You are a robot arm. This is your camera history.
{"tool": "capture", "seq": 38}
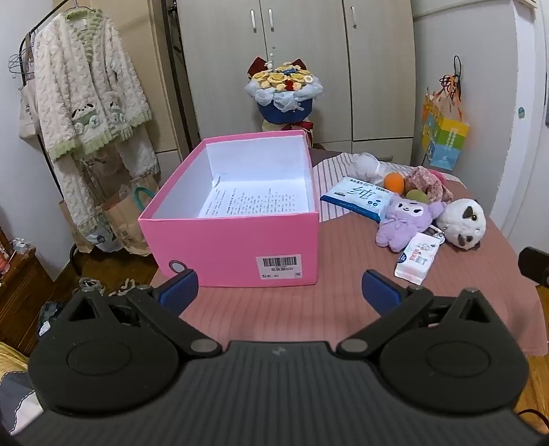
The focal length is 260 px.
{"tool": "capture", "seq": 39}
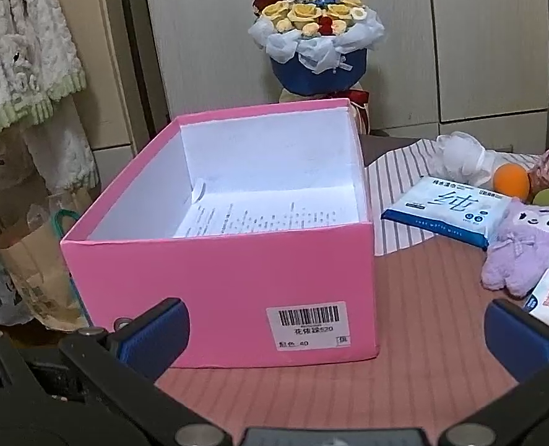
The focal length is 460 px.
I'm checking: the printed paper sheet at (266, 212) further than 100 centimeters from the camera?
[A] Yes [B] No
[B]
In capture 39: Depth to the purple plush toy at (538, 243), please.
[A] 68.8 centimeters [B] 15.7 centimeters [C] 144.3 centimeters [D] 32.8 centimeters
[D]
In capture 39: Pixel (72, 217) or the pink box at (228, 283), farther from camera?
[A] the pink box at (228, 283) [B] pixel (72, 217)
[B]
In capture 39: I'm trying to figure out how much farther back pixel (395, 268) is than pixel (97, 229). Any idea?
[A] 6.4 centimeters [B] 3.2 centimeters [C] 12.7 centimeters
[A]
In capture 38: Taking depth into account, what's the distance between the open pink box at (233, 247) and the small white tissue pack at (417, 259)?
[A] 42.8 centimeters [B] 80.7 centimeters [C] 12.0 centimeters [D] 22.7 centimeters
[D]
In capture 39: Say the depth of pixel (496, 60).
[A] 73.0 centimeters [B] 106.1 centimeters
[B]
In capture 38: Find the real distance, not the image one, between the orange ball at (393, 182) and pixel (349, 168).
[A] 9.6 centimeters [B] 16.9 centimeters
[A]
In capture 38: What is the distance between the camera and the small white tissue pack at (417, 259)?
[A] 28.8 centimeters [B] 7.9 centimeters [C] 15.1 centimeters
[A]
